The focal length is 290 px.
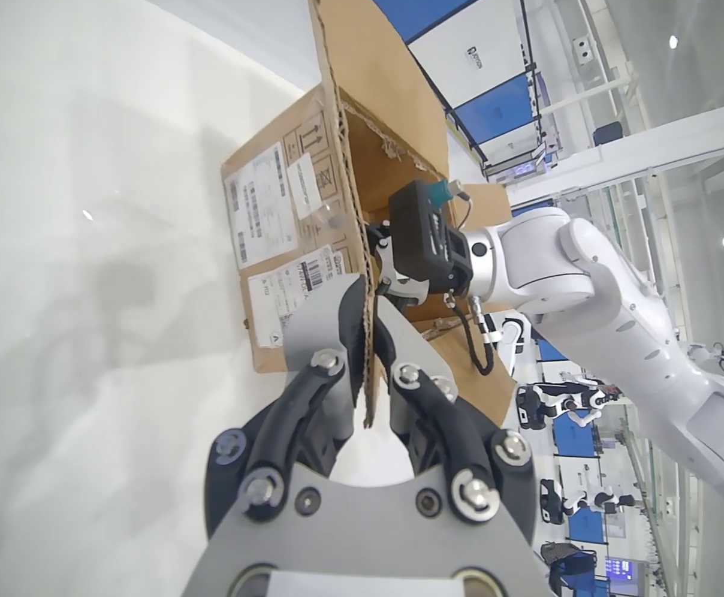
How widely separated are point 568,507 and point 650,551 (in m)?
2.155

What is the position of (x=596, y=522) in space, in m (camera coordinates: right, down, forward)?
(4.350, 4.187, 4.786)

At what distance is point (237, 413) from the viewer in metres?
0.286

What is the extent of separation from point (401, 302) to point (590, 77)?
26.313ft

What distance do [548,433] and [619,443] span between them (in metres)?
1.734

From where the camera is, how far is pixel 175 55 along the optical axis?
28.6 cm

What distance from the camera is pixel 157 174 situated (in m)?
0.262

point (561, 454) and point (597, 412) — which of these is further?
point (561, 454)

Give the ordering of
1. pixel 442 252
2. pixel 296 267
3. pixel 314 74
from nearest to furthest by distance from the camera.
1. pixel 442 252
2. pixel 296 267
3. pixel 314 74

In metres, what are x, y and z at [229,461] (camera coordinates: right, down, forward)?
(-0.033, 0.040, 0.069)

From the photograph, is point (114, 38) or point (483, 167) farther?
point (483, 167)

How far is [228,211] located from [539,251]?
31.6 cm

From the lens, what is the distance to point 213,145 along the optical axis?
31.2 cm

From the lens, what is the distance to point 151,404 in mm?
230

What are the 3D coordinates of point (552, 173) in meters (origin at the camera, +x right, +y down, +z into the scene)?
(4.200, -2.761, 6.090)

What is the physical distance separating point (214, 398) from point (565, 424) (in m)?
7.427

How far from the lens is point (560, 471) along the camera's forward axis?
5433 mm

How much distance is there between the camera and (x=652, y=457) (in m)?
5.597

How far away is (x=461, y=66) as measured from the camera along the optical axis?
3002mm

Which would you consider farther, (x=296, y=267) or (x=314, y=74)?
(x=314, y=74)

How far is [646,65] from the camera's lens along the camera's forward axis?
15.299ft

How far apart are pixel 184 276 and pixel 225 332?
0.067 m

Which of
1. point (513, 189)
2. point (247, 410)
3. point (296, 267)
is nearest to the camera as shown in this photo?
point (296, 267)
